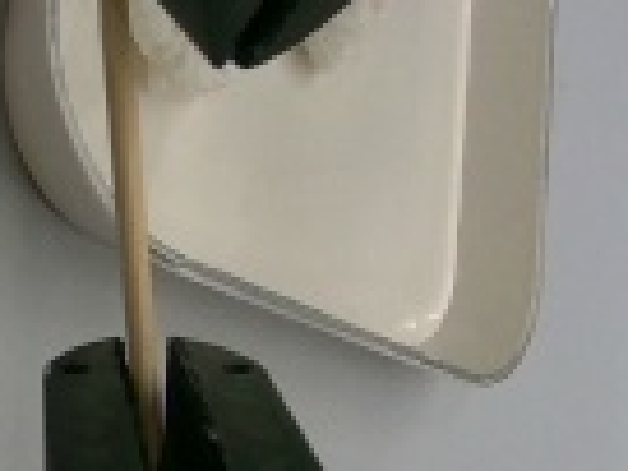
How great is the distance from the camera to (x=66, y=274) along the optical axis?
14.8 cm

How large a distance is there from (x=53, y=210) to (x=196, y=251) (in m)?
0.03

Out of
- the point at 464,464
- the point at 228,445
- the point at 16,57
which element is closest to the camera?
the point at 228,445

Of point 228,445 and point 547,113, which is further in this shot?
point 547,113

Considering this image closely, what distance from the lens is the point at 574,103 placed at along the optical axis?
1.070ft

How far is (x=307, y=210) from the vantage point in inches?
7.86

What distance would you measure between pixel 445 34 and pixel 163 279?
4.59 inches

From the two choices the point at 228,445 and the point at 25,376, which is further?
the point at 25,376

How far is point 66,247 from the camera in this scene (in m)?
0.15

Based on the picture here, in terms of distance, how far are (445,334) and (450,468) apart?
0.03 m

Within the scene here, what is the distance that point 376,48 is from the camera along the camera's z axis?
22.8 cm

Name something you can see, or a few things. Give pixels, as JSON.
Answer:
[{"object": "skewer", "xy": [136, 242]}]

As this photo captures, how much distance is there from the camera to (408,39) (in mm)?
242

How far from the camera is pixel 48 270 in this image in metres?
0.15

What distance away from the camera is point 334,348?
0.682 ft

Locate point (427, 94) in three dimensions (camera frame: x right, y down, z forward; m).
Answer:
(0.024, -0.031, 0.246)

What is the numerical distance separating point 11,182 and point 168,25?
3.5cm

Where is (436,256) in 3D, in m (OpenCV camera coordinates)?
(0.026, 0.005, 0.242)
